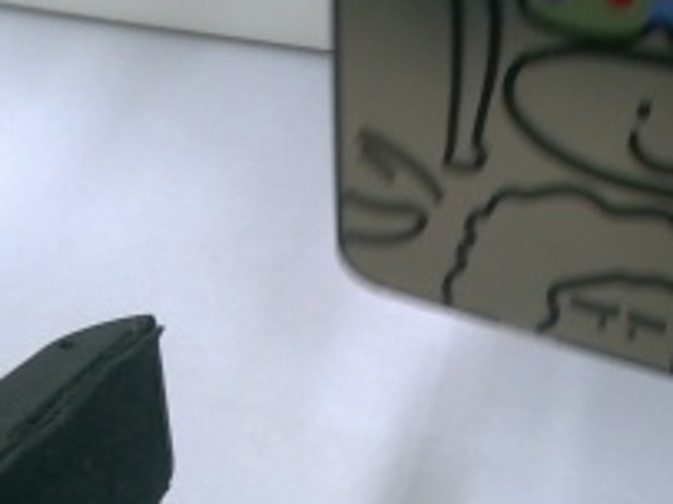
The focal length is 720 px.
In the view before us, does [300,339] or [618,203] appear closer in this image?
[618,203]

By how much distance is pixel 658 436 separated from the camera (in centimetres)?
18.3

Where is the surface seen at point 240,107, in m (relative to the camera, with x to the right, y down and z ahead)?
(-0.035, -0.053, 0.279)

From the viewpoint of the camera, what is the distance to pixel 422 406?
0.198m

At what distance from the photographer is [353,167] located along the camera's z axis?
0.419 ft

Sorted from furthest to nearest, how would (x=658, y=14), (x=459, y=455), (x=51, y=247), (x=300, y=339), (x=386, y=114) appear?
(x=51, y=247)
(x=300, y=339)
(x=459, y=455)
(x=386, y=114)
(x=658, y=14)

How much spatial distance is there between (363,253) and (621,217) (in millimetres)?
49

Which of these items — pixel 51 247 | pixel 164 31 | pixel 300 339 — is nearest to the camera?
pixel 300 339

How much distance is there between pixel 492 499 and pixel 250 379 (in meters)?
0.076

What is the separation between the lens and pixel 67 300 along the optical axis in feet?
0.765

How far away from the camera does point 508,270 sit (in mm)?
126

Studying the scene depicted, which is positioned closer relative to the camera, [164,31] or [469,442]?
[469,442]

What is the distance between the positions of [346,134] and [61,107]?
0.645 ft

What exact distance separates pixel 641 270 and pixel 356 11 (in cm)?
6.1

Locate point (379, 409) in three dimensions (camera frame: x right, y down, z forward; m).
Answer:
(0.012, 0.044, 0.199)

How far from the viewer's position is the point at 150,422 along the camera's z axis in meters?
0.090

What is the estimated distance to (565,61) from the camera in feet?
0.332

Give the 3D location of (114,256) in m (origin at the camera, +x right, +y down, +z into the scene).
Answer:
(-0.070, 0.002, 0.242)

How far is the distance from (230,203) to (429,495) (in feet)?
0.395

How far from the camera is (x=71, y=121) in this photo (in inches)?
11.17

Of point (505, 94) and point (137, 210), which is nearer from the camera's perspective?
point (505, 94)

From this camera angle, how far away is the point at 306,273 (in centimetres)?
23.1

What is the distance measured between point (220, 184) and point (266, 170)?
0.016 metres
